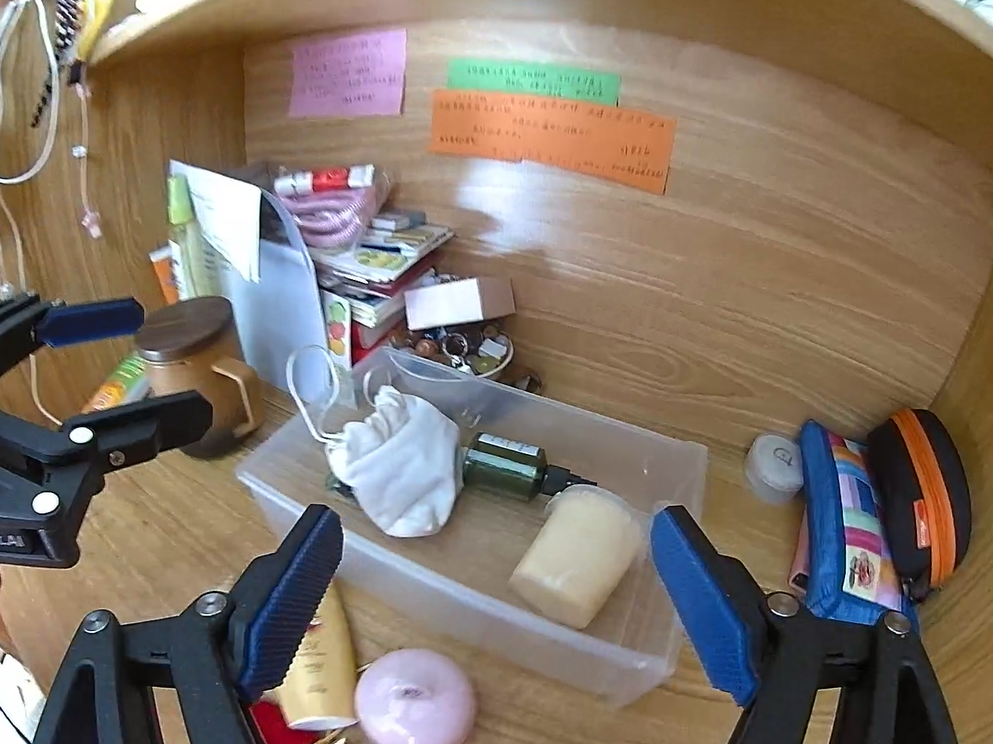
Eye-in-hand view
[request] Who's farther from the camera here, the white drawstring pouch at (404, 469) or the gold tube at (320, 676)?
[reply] the white drawstring pouch
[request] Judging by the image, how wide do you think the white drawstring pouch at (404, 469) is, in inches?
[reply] 3.3 inches
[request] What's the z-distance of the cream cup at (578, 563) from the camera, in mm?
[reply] 228 millimetres
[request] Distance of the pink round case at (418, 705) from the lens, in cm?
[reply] 17.3 centimetres
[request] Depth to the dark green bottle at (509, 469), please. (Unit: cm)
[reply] 30.7 centimetres
